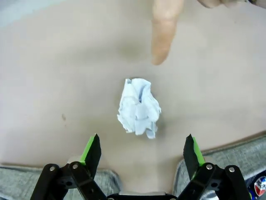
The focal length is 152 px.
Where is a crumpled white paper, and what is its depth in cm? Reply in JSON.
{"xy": [139, 107], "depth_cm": 15.7}
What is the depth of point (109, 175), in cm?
20.9
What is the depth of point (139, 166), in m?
0.219
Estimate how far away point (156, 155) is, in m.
0.216
